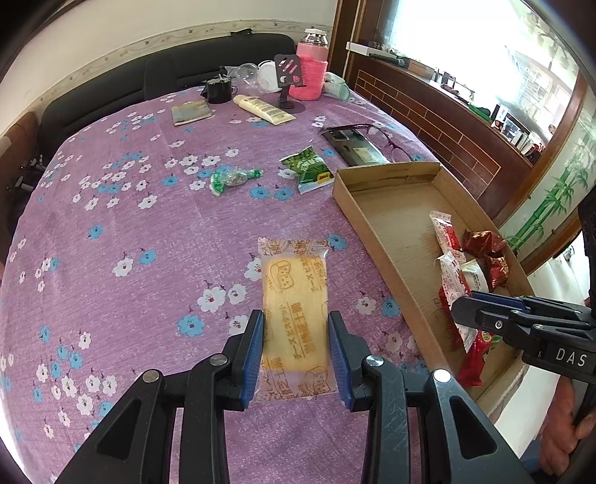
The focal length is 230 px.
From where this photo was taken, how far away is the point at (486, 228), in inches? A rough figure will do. ~10 inches
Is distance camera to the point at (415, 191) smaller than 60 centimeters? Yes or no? yes
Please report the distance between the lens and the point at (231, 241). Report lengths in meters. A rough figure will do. ~0.23 meters
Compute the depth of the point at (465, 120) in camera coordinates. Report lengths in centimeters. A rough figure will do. ~60 centimeters
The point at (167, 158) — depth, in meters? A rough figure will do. ~0.29 meters
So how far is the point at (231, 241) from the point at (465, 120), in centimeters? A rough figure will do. ~99 centimeters
